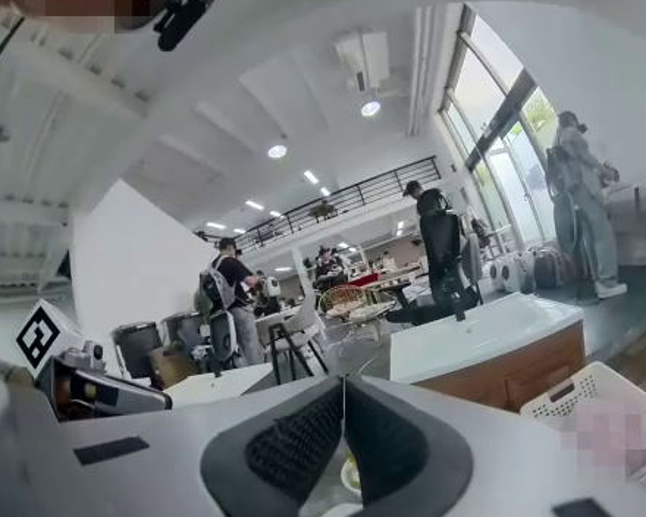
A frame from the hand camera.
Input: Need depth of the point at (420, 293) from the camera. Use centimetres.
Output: In this image, the depth of the point at (420, 293) is roughly 157.0 centimetres.
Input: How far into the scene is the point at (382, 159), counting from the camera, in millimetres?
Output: The point at (382, 159) lies at roughly 6247 millimetres from the camera.
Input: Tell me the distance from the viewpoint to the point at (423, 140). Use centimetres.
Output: The point at (423, 140) lies at roughly 592.2 centimetres from the camera.
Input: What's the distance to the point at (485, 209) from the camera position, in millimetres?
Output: The camera sees the point at (485, 209) at a depth of 4819 millimetres.
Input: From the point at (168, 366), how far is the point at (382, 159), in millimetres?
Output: Going straight from the point at (168, 366) to the point at (382, 159) covers 6931 millimetres.
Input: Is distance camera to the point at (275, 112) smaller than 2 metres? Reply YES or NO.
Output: NO
